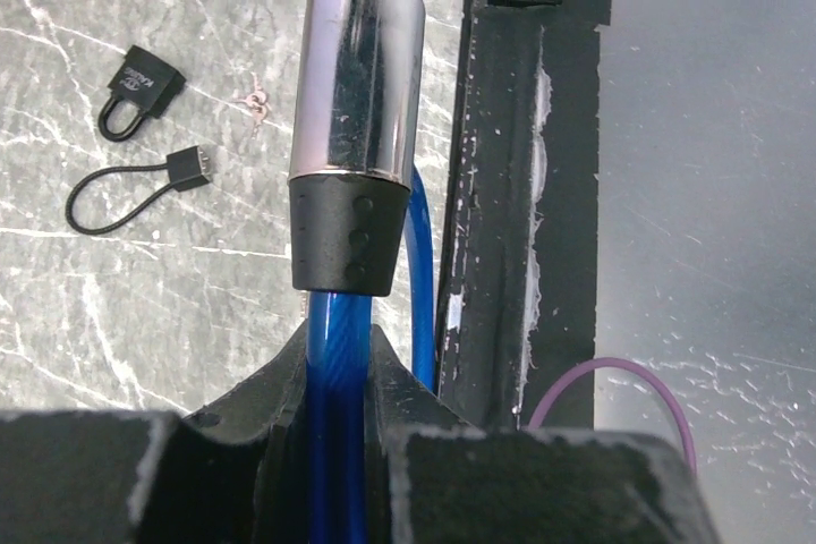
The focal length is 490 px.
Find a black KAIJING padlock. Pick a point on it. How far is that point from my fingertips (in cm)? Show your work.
Where the fingertips would meet: pixel (347, 332), depth ≈ 14.9 cm
Black KAIJING padlock: pixel (146, 84), depth ≈ 44.4 cm
Ahead = object depth − fingertip depth = 44.4 − 14.9 = 29.5 cm
Right of the fingertips ≈ -19.6 cm
Down from the fingertips ≈ -19.2 cm
Straight-line distance = √(ahead² + right² + down²) = √(29.5² + (-19.6)² + (-19.2)²) = 40.3 cm
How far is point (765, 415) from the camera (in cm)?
36.9
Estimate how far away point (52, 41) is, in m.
0.491
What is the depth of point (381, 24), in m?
0.088
